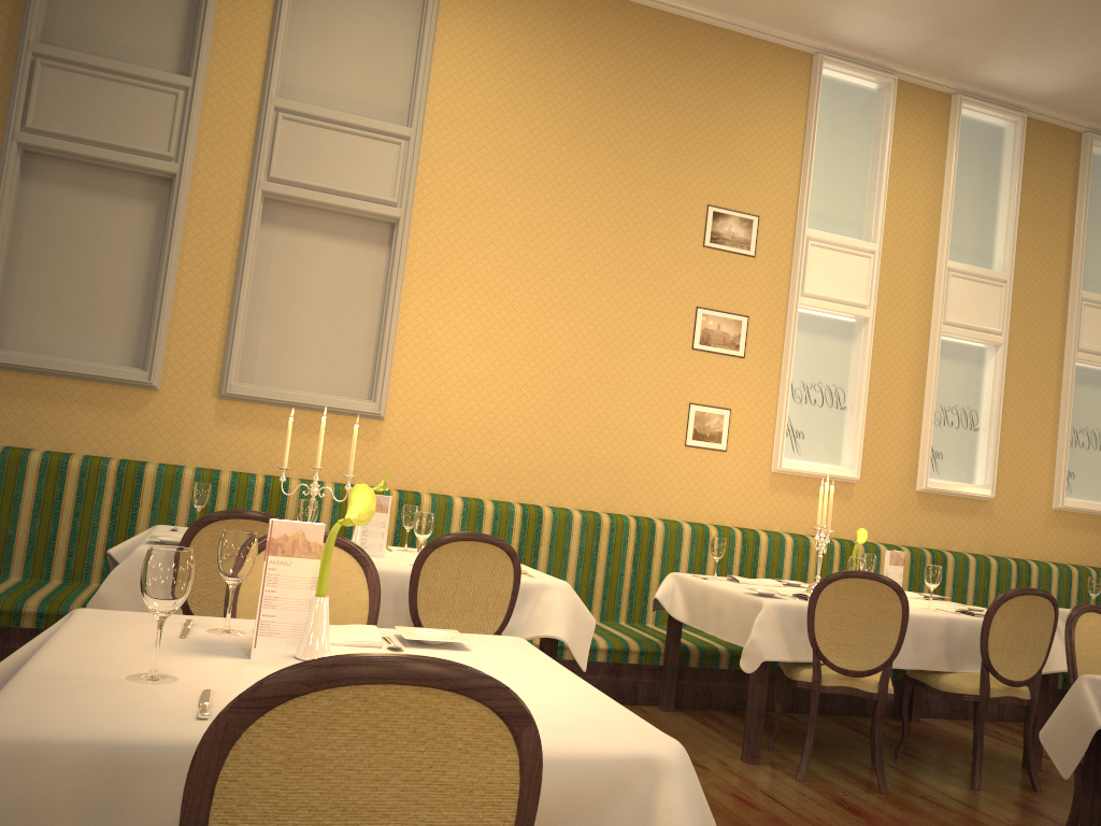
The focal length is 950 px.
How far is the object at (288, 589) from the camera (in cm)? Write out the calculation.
Opposite edges: (292, 520), (272, 660)
Real size ≈ 29.6 cm
Size in pixels = √((292 - 272)² + (660 - 520)²) = 141 px
Distance from the camera = focal length × real size / size in pixels = 950 × 29.6 / 141 = 199.4 cm
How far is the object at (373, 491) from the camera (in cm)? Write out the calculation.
Opposite edges: (386, 480), (353, 539)
Real size ≈ 31.6 cm
Size in pixels = √((386 - 353)² + (539 - 480)²) = 68 px
Distance from the camera = focal length × real size / size in pixels = 950 × 31.6 / 68 = 441.5 cm
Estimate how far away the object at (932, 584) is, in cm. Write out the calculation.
Opposite edges: (936, 564), (930, 608)
Real size ≈ 23.0 cm
Size in pixels = √((936 - 930)² + (608 - 564)²) = 44 px
Distance from the camera = focal length × real size / size in pixels = 950 × 23.0 / 44 = 496.6 cm
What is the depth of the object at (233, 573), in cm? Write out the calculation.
Opposite edges: (239, 529), (227, 634)
Real size ≈ 24.0 cm
Size in pixels = √((239 - 227)² + (634 - 529)²) = 106 px
Distance from the camera = focal length × real size / size in pixels = 950 × 24.0 / 106 = 215.1 cm
